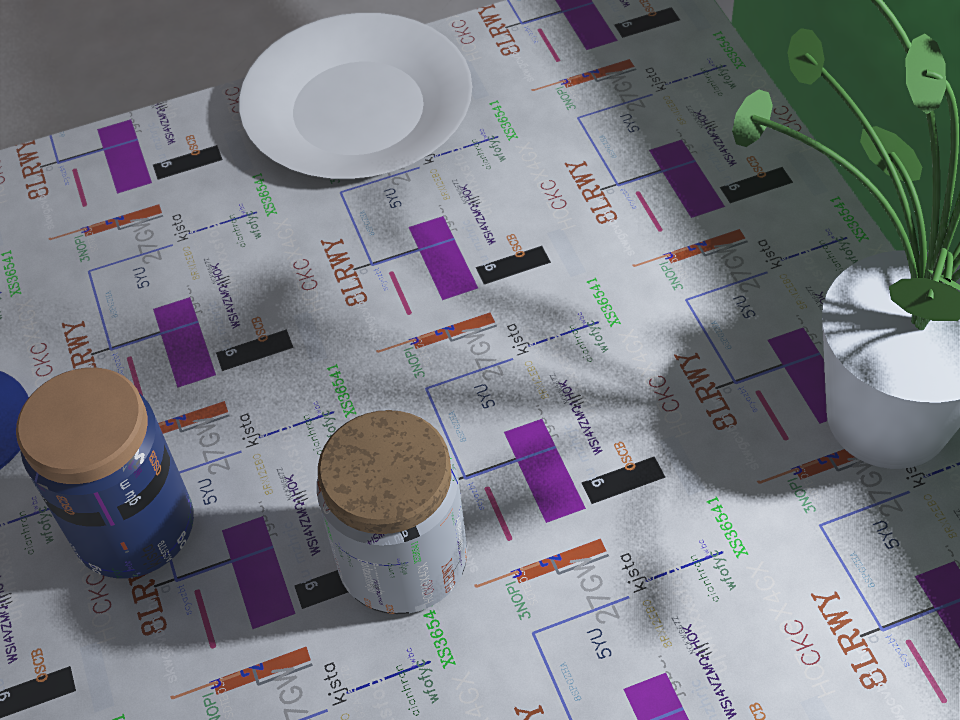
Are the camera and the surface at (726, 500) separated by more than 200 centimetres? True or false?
false
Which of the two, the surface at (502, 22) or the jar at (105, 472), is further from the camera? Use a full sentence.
Depth comparison of the surface at (502, 22) and the jar at (105, 472): the farther is the surface at (502, 22).
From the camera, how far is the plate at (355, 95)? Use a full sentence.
Along the camera's viewing axis, the plate at (355, 95) is 113.0 centimetres out.
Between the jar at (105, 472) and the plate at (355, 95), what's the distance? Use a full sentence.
The actual distance between the jar at (105, 472) and the plate at (355, 95) is close to 43.7 centimetres.
